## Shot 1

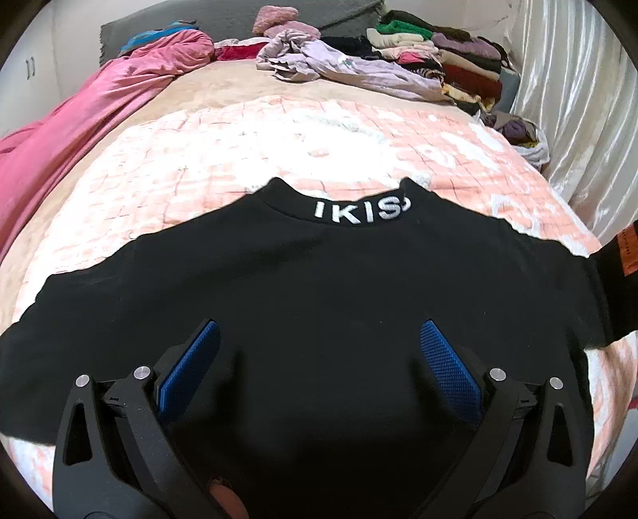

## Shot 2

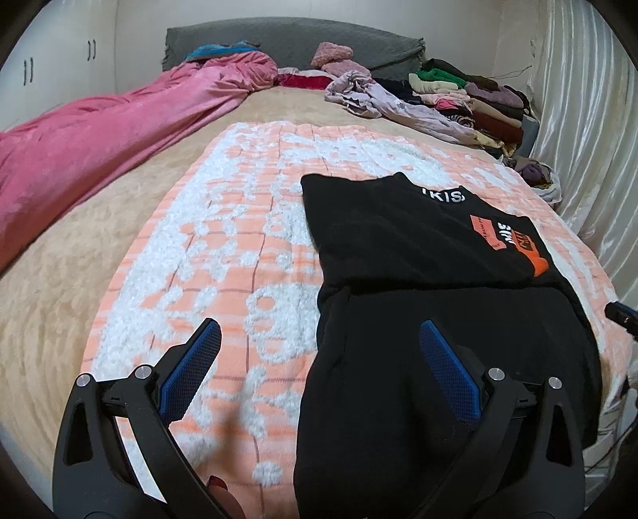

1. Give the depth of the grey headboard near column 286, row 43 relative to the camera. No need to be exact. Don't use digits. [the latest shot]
one thousand three hundred fifty-one millimetres
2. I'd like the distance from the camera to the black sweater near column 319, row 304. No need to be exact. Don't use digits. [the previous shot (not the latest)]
one hundred forty-seven millimetres
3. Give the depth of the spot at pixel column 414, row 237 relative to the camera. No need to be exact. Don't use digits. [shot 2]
two hundred thirty-six millimetres
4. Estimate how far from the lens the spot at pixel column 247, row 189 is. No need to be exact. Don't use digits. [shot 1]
two hundred twenty-seven millimetres
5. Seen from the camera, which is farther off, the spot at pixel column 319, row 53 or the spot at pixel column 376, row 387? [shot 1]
the spot at pixel column 319, row 53
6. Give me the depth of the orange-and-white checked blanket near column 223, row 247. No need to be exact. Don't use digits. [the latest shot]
two hundred thirty-one millimetres
